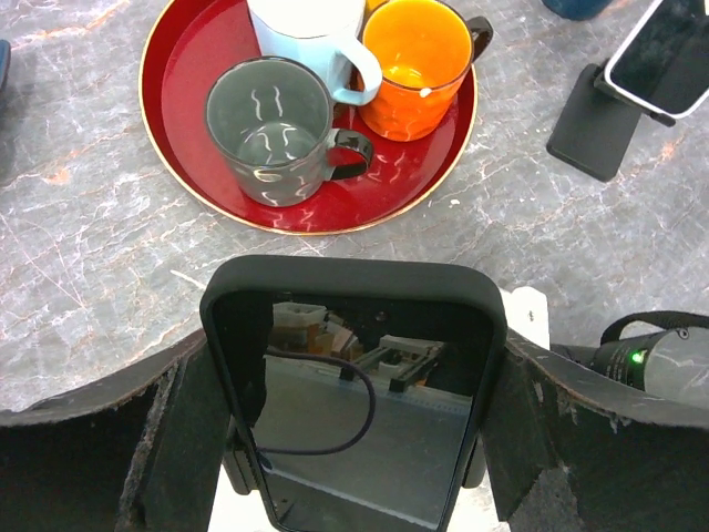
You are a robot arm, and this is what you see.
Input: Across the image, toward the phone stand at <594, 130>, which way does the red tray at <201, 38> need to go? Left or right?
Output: right
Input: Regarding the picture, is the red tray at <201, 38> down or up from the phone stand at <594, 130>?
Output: up
